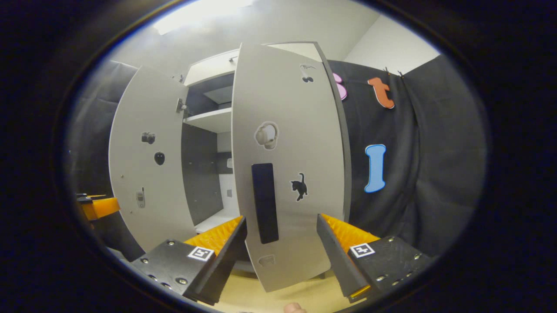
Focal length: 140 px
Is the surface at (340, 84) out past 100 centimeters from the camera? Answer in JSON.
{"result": false}
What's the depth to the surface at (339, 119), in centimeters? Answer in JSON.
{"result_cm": 32.7}
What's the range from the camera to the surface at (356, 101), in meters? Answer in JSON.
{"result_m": 0.693}
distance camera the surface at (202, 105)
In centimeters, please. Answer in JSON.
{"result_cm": 48.3}
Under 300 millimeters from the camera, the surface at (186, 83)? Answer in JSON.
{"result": false}
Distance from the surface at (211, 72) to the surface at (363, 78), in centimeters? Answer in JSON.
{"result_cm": 93.1}
